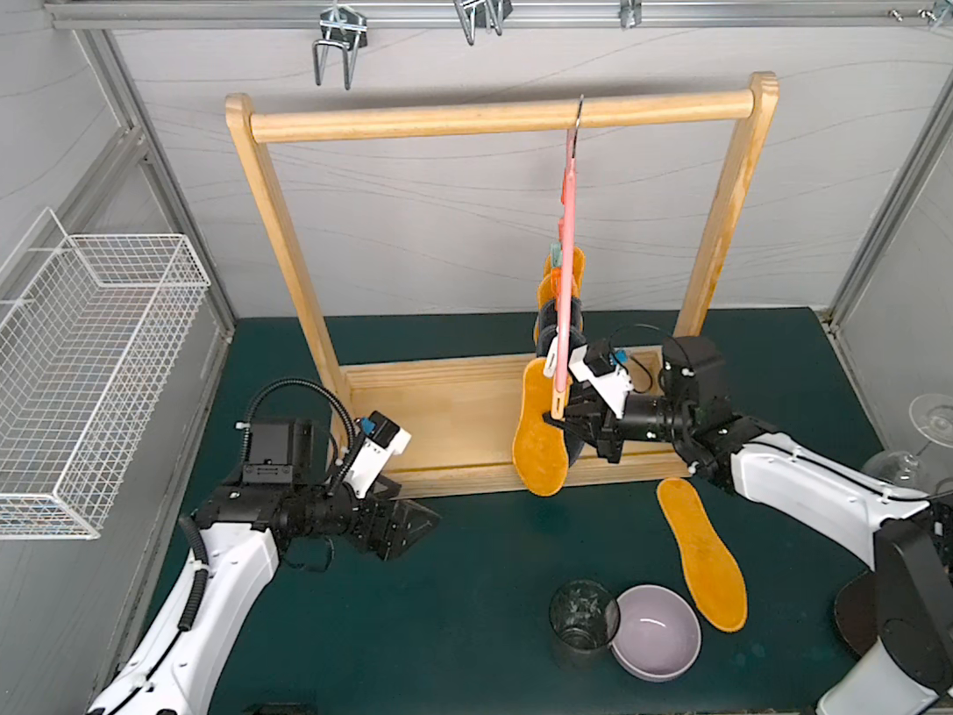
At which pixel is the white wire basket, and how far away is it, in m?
(91, 332), 0.776 m
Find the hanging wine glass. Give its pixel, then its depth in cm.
(944, 420), 68.0 cm
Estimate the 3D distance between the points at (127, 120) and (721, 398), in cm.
90.3
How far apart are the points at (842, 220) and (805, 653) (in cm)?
72.2
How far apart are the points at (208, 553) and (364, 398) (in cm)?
58.9
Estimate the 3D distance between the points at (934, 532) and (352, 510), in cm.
54.9
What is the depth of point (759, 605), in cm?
88.2
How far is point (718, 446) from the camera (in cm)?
66.5
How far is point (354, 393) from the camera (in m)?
1.115
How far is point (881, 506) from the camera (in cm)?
51.7
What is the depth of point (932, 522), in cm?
50.9
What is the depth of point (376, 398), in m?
1.093
